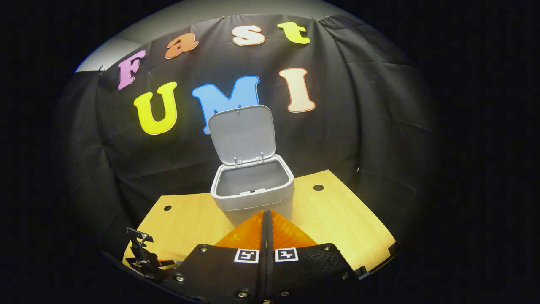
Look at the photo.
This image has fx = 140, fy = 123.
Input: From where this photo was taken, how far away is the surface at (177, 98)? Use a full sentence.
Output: The surface at (177, 98) lies at roughly 52.3 cm from the camera.
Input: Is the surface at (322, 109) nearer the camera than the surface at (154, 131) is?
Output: No.
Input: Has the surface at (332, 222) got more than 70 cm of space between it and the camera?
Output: No.
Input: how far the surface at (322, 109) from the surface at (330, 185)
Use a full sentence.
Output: The segment joining the surface at (322, 109) and the surface at (330, 185) has a length of 50.1 cm.
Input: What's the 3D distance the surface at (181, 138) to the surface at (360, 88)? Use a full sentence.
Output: The actual distance between the surface at (181, 138) and the surface at (360, 88) is close to 110.9 cm.
